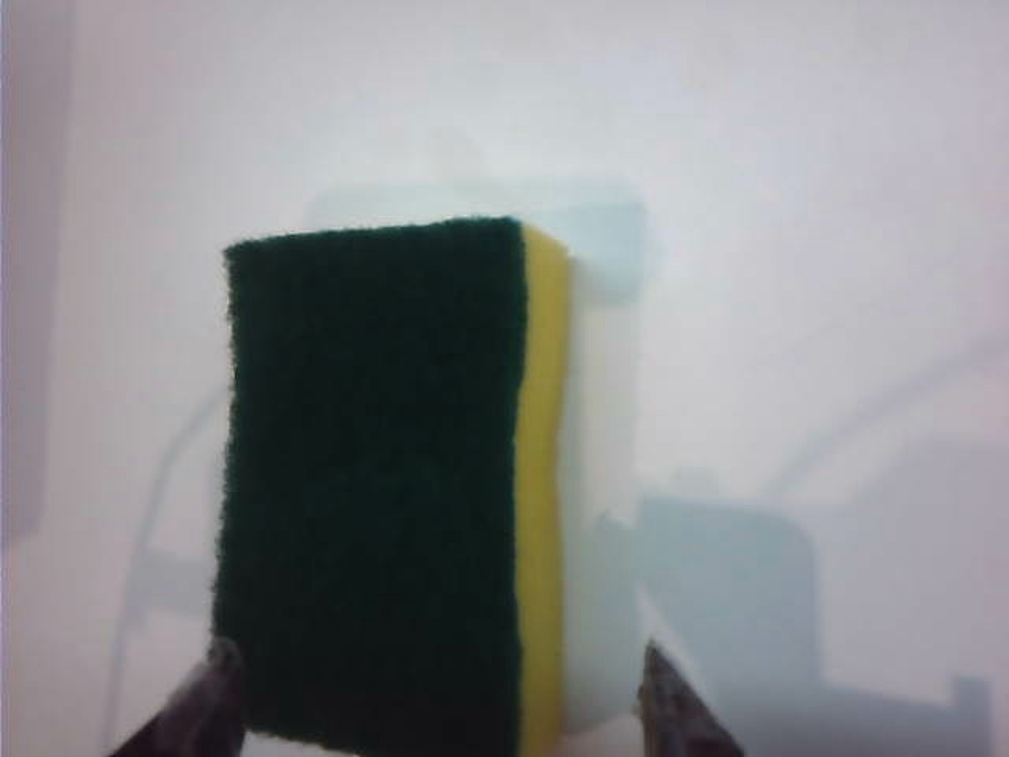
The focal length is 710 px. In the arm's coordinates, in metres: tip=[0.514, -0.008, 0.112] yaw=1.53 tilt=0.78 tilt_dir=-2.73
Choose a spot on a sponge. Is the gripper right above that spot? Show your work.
Sponge: at (387, 587)
Spot straight below the gripper: (596, 586)
Gap right in the image ≈ -0.035 m
Gap up in the image ≈ 0.001 m
Image right, in the arm's axes = (cos(yaw), sin(yaw)) = (cos(1.53), sin(1.53)) = (0.041, 0.999)
Image up, in the arm's axes = (-sin(yaw), cos(yaw)) = (-0.999, 0.041)
Move = gap right * image right + gap up * image up = -0.035 * (0.041, 0.999) + 0.001 * (-0.999, 0.041) = (-0.002, -0.035) m
Target = tip + move = (0.514, -0.008) + (-0.002, -0.035) = (0.512, -0.043) m
Length of the move = sqrt((-0.002)^2 + (-0.035)^2) = 0.035 m
Lined up (within 0.02 m)? 0.035 >= 0.02, so no
